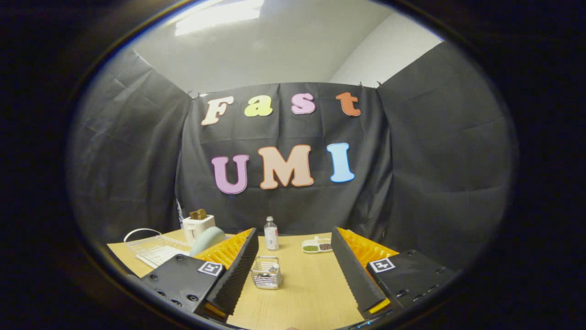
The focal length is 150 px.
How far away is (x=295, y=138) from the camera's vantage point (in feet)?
3.49

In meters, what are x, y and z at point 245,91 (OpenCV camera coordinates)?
(-0.497, -0.874, 1.195)

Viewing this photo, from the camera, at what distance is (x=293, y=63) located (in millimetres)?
2007

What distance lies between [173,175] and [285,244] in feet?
3.45

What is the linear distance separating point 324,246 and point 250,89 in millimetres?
1551

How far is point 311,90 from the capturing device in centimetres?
117.0

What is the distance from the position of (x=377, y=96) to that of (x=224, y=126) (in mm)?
1397

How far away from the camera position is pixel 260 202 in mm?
993

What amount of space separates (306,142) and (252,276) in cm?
96.4

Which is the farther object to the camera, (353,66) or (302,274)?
(353,66)

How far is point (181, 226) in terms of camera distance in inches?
34.73

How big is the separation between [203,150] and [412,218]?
1.62 m

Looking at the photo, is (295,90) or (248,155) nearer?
(248,155)

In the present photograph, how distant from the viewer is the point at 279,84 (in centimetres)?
119.1

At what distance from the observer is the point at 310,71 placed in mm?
2277

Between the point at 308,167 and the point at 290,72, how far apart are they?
246.2 cm

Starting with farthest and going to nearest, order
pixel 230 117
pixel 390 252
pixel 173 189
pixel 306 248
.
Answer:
pixel 230 117 > pixel 173 189 > pixel 306 248 > pixel 390 252

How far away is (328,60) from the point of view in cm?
196.0

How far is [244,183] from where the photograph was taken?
101.2 centimetres

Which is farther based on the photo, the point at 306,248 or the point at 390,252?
the point at 306,248

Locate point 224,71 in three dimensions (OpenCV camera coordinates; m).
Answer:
(-1.254, -1.977, 1.805)

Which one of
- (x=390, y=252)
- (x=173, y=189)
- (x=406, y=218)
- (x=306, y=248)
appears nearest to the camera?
(x=390, y=252)

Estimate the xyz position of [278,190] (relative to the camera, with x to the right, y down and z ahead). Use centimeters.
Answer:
(-12.6, 15.0, 99.8)
